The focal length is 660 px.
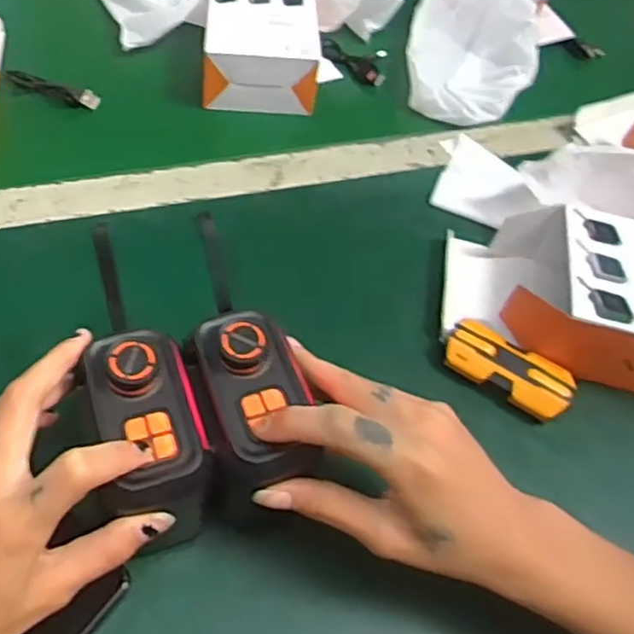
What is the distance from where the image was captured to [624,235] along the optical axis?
474 mm

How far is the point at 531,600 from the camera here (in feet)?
1.104

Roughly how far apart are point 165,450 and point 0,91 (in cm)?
42.3

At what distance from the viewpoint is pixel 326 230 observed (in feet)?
1.686

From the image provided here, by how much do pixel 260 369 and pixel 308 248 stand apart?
0.629 ft

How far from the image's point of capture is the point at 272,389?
1.085ft

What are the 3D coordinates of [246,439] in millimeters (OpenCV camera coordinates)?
(-34, 55, 317)

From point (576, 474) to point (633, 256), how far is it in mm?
145

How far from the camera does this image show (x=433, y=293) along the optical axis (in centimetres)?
47.9

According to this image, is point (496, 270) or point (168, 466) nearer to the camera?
point (168, 466)

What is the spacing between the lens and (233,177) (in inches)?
20.70

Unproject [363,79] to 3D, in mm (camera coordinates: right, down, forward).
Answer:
(45, -233, 634)

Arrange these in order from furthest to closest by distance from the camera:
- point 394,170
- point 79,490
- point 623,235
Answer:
1. point 394,170
2. point 623,235
3. point 79,490

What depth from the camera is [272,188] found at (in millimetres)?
526

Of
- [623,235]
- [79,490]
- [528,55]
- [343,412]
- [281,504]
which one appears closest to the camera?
[79,490]

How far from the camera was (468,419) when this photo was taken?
0.454 m

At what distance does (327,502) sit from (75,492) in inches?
4.55

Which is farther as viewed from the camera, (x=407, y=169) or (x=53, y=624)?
(x=407, y=169)

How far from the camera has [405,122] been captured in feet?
2.127

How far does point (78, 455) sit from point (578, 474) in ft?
1.037

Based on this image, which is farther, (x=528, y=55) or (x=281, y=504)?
(x=528, y=55)

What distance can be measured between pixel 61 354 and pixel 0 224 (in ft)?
0.673

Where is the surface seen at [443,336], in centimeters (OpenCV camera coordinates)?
(8.2, 1.1, 46.4)
